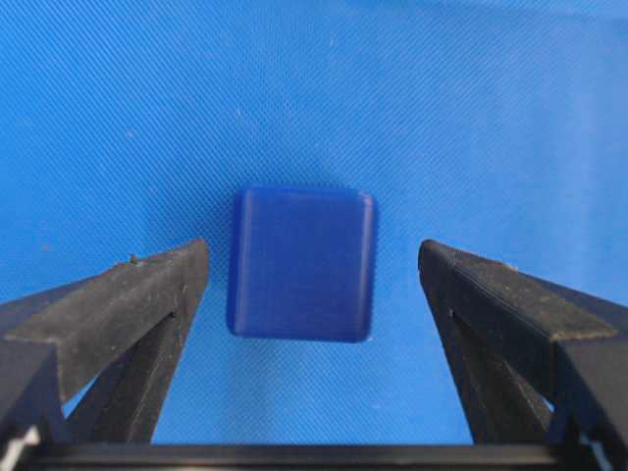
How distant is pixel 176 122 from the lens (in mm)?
187

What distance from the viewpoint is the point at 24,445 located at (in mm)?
86

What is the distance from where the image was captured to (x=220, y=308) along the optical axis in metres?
0.192

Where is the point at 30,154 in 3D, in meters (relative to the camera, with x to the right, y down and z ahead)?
(-0.081, -0.023, 0.184)

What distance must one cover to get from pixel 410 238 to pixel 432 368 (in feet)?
0.138

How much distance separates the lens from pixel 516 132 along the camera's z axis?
0.195 meters

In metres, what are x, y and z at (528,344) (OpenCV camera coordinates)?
(0.035, 0.018, 0.097)

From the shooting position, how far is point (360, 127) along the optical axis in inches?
7.53

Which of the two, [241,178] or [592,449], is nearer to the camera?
[592,449]

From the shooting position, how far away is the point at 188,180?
188 mm

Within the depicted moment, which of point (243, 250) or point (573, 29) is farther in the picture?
point (573, 29)

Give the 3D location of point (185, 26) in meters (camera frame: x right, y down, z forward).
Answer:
(-0.035, -0.061, 0.185)

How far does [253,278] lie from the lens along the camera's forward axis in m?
0.150

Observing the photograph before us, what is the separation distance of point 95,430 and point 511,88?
0.152 m

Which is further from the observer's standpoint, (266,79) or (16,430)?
(266,79)

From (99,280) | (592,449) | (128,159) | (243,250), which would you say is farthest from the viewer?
(128,159)

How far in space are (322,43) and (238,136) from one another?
3.8 cm

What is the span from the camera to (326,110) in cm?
19.0

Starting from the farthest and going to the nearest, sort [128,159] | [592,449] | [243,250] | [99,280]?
[128,159]
[243,250]
[99,280]
[592,449]

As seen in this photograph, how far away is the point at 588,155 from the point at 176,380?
147mm

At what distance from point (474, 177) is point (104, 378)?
4.88 inches

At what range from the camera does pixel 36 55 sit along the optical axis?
0.600ft

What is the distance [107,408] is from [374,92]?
0.118 m
